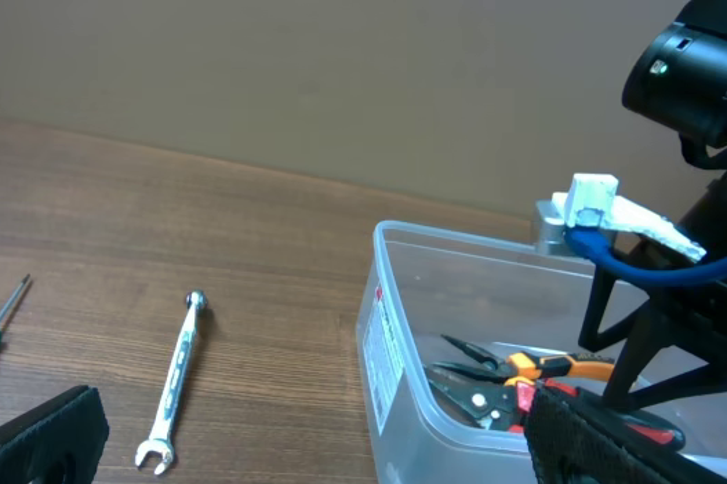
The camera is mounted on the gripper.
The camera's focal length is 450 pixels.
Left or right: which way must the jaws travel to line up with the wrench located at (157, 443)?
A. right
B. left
B. left
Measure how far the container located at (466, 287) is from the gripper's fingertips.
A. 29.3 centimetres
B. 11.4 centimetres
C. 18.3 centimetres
A. 29.3 centimetres
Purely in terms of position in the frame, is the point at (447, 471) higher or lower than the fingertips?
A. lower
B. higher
A. lower
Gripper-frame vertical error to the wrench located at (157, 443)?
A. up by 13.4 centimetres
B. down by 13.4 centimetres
B. down by 13.4 centimetres
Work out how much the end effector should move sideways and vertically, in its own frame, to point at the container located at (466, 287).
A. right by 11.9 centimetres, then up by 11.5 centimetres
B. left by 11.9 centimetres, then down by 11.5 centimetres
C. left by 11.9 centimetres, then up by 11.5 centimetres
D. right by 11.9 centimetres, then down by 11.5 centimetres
D. right by 11.9 centimetres, then down by 11.5 centimetres
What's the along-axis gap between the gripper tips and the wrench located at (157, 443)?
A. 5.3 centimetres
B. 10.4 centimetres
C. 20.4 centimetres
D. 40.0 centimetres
B. 10.4 centimetres
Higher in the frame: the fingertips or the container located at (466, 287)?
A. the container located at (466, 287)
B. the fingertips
A. the container located at (466, 287)
